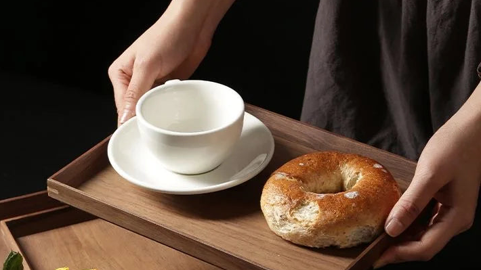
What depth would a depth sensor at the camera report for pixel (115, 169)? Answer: Looks like 117.1 cm.
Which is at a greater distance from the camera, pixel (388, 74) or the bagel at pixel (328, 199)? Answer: Pixel (388, 74) is further away.
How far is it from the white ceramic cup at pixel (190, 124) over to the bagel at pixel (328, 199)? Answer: Best guess: 19.0 cm.
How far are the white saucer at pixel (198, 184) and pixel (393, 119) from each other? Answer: Around 31.1 cm.
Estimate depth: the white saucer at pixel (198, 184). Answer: Its depth is about 116.5 cm.
